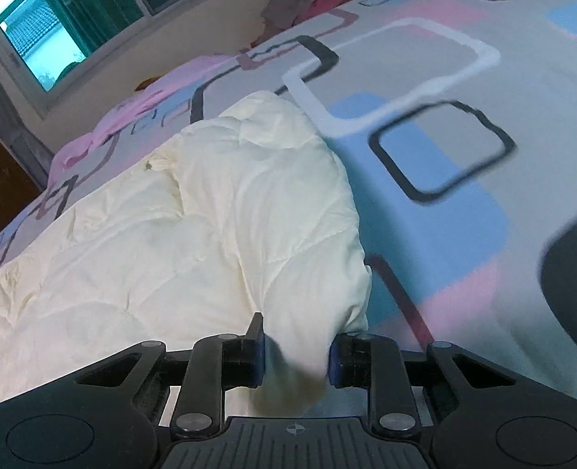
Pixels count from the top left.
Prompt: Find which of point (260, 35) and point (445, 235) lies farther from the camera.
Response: Between point (445, 235) and point (260, 35), the one that lies farther from the camera is point (260, 35).

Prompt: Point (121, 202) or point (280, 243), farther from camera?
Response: When point (121, 202) and point (280, 243) are compared by camera distance, the farther is point (121, 202).

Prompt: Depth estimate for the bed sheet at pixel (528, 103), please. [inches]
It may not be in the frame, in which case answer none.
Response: The bed sheet at pixel (528, 103) appears at a camera distance of 9.9 in.

